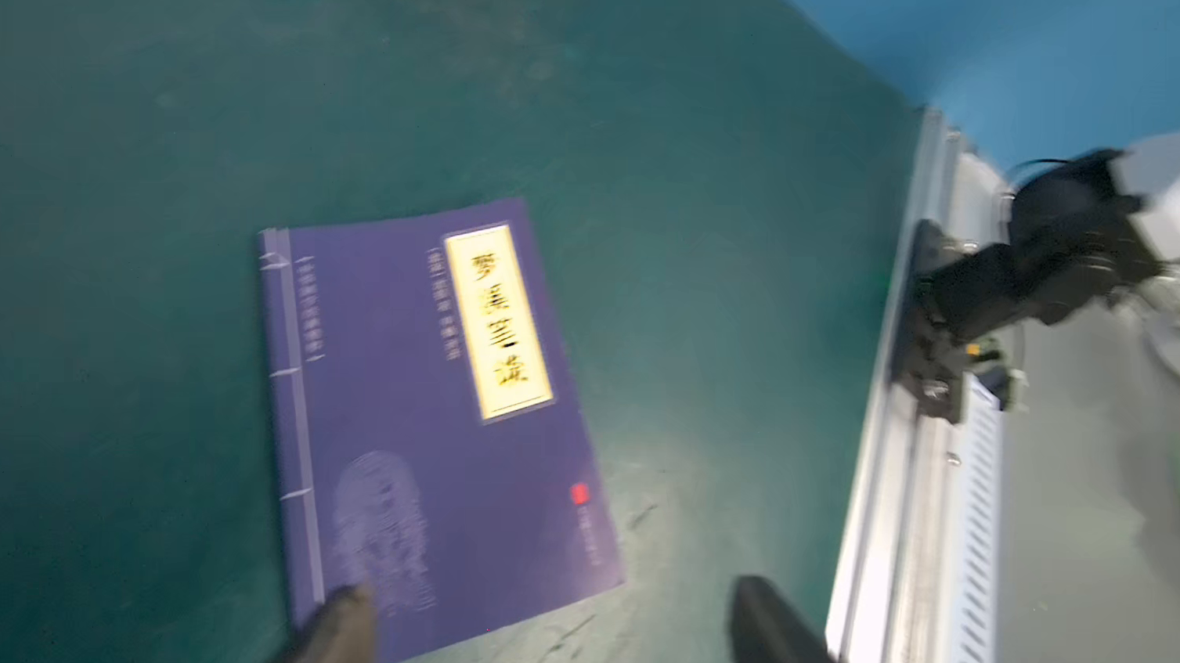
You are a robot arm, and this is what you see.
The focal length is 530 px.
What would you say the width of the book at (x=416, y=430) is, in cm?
13.6 centimeters
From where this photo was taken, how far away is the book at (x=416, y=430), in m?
0.233 meters
